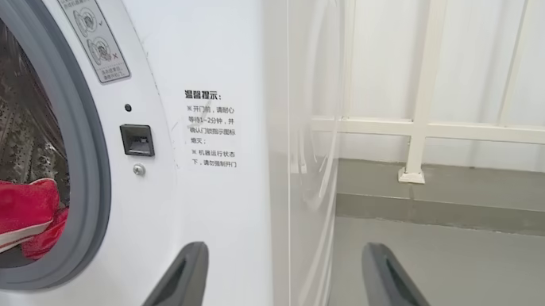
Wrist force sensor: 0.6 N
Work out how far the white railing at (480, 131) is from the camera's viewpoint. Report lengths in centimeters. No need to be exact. ~111 cm.
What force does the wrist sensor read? The wrist sensor reads 0.6 N.
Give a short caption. Gripper beside a white front-loading machine
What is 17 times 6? 17 times 6 is 102.
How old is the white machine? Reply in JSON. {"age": null, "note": "can't tell from the photo"}
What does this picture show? A gripper's two dark fingers are in front of a white front-loading machine with a red item inside, beside a white railing.
